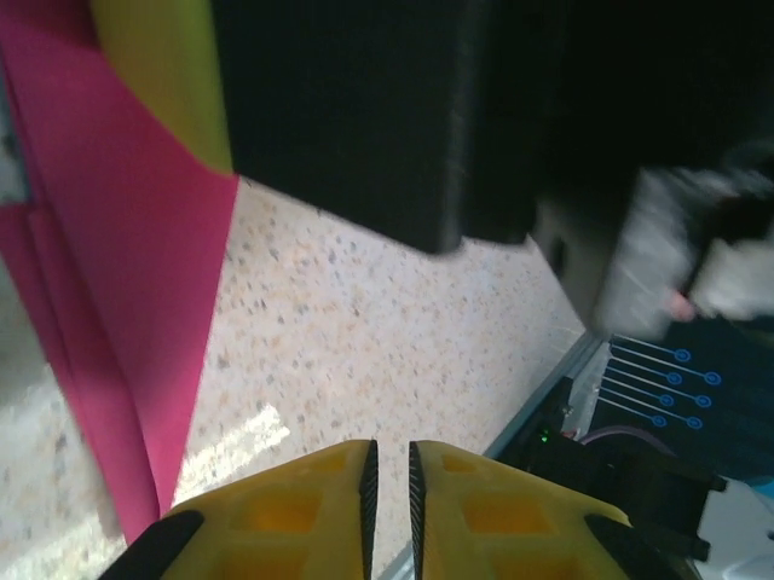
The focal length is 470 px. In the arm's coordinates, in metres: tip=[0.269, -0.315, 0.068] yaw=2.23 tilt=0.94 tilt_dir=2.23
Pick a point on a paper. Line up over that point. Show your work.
Paper: pixel (145, 278)
Spot straight below the gripper: (216, 359)
Error right in the picture ≈ -0.013 m
Error up in the picture ≈ 0.029 m
Picture right, in the arm's axes = (cos(yaw), sin(yaw)) = (cos(2.23), sin(2.23)) = (-0.612, 0.790)
Picture up, in the arm's axes = (-sin(yaw), cos(yaw)) = (-0.790, -0.612)
Move = error right · picture right + error up · picture up = -0.013 · (-0.612, 0.790) + 0.029 · (-0.790, -0.612) = (-0.015, -0.028) m
New position = tip + move = (0.269, -0.315) + (-0.015, -0.028) = (0.254, -0.343) m
Length of the move = √((-0.015)² + (-0.028)²) = 0.032 m
Lined up to begin with (within 0.02 m)? 0.032 ≥ 0.02, so no
